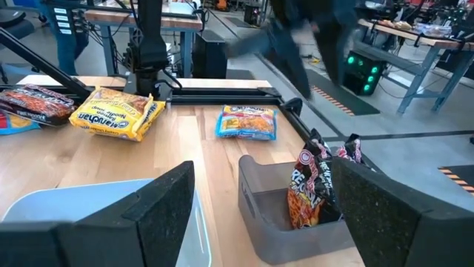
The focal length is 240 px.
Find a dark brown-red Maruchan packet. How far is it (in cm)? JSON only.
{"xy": [30, 101], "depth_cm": 47.6}
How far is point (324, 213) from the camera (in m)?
0.31
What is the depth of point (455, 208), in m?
0.06
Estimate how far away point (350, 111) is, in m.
2.72
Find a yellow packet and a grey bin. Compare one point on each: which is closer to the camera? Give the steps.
Yellow packet: pixel (111, 114), depth: about 45.7 cm
Grey bin: pixel (284, 245), depth: about 28.5 cm
Comparison: 28.5 < 45.7
Closer to the camera: grey bin
